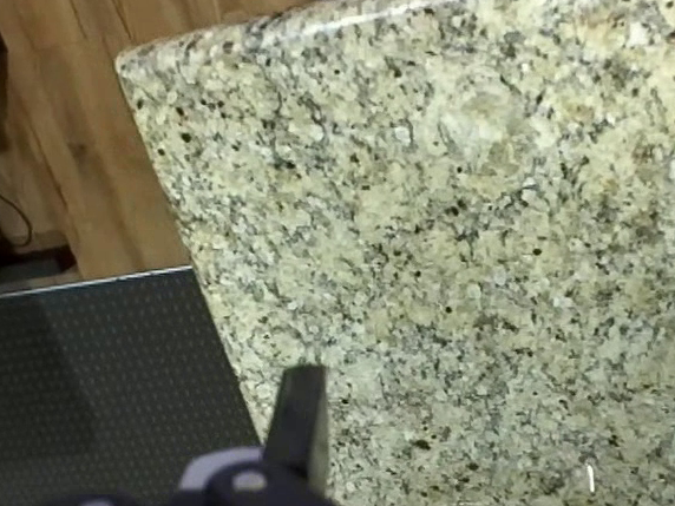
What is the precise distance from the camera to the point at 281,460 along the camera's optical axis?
4.80 inches

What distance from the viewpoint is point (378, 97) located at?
535mm

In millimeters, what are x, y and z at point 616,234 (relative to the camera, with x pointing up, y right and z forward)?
(12, 174, 531)

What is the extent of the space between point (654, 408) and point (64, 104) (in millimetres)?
1215

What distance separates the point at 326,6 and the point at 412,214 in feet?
0.448

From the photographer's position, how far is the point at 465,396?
608 mm

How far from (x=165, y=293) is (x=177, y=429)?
320mm

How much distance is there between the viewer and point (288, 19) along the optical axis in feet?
1.759

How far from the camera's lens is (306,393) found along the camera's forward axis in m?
0.144

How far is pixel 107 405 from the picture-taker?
1794 mm

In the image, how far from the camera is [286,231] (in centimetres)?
58.9

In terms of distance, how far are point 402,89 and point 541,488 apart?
0.311 metres

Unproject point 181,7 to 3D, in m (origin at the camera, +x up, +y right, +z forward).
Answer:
(0.378, -0.239, 1.397)

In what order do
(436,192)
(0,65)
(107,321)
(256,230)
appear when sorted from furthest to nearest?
(107,321)
(0,65)
(256,230)
(436,192)

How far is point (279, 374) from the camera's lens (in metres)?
0.641

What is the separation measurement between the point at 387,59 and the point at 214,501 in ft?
1.446

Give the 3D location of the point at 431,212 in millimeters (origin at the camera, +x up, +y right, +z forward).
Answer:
(26, 61, 557)

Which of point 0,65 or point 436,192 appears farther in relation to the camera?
point 0,65

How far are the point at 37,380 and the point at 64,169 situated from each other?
49.1 centimetres

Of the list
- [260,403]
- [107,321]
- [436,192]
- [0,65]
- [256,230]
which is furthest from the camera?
[107,321]

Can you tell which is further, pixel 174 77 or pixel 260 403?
pixel 260 403

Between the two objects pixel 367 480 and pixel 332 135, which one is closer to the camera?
pixel 332 135

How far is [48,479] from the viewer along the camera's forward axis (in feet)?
6.343
